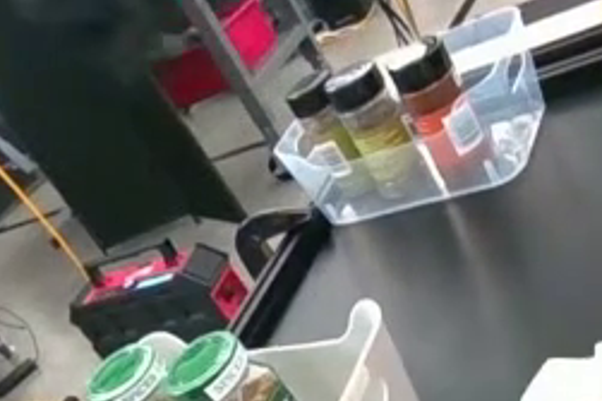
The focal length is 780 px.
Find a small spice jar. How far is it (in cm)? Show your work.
Position in the image: (329, 150)
Edge pixels: (302, 81), (347, 198)
Size in pixels = sqrt((347 - 302)**2 + (198 - 81)**2) = 125 px
Real size ~ 10.0 cm
Depth = focal length * real size / size in pixels = 780 * 10.0 / 125 = 62.4 cm
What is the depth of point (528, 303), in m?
0.460
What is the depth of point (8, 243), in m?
4.834
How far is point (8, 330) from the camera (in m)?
3.647
